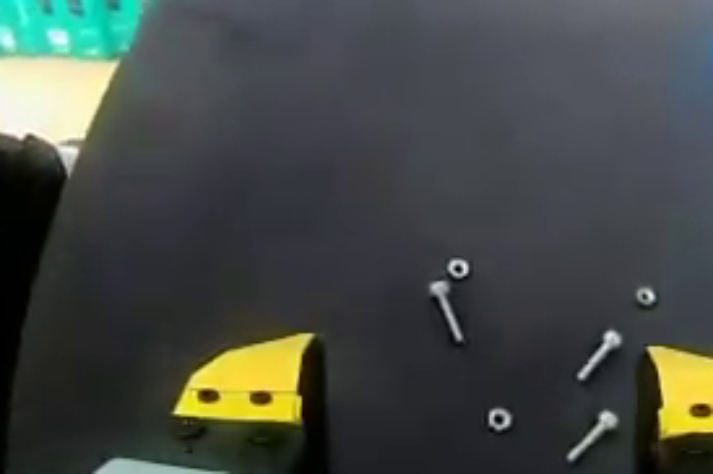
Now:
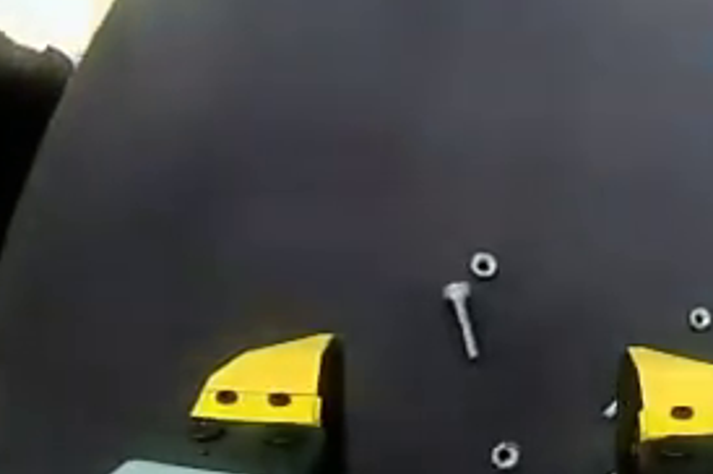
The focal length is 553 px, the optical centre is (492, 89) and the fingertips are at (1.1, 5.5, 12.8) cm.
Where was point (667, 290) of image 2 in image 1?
[614, 276]
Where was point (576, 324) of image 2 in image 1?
[544, 307]
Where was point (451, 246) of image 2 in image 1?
[426, 255]
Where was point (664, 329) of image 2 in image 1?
[617, 307]
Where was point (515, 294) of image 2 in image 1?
[488, 289]
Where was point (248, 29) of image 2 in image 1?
[233, 94]
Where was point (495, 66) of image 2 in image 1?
[445, 112]
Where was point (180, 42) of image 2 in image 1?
[176, 107]
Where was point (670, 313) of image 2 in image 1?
[619, 294]
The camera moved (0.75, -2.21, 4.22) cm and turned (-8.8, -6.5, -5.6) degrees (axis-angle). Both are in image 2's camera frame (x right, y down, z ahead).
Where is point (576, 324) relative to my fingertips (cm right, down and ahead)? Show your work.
Match in image 1: (544, 307)
Lens distortion: significant, but it mostly cancels in the depth
With the camera's turn undone = (544, 307) rotated by (8.8, 6.5, 5.6) degrees = (587, 223)
Disparity in y = 223 − 324 = -101 px
Pixels from centre = 223 − 89 = 134 px
Depth = (focal length × move down − pixels from centre × move ahead) ÷ disparity = (553 × (-2.21) − 134 × 4.22) ÷ (-101) = (-1222.13 − 565.48) ÷ (-101) = -1787.61 ÷ (-101) = 17.7 cm
Right of the camera ≈ 2.9 cm
Down from the camera ≈ 8.0 cm
Offset = (right, down, depth) − fingertips = (2.9, 8.0, 17.7) − (1.1, 5.5, 12.8) = (1.8, 2.5, 4.9) cm
Between the fingers? no
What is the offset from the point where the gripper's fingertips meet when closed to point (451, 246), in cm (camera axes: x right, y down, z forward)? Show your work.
Match in image 1: (426, 255)
Lens distortion: small
With the camera's turn undone = (426, 255) rotated by (8.8, 6.5, 5.6) degrees = (479, 161)
Disparity in y = 161 − 246 = -85 px
Pixels from centre = 161 − 89 = 72 px
Depth = (focal length × move down − pixels from centre × move ahead) ÷ disparity = (553 × (-2.21) − 72 × 4.22) ÷ (-85) = (-1222.13 − 303.84) ÷ (-85) = -1525.97 ÷ (-85) = 18.0 cm
Right of the camera = (x − centre x) × depth ÷ focal length = (451 − 492) × 18.0 ÷ 553 = -1.3 cm
Down from the camera = (y − centre y) × depth ÷ focal length = (246 − 89) × 18.0 ÷ 553 = 5.1 cm
Offset = (right, down, depth) − fingertips = (-1.3, 5.1, 18.0) − (1.1, 5.5, 12.8) = (-2.4, -0.4, 5.2) cm
Between the fingers? no
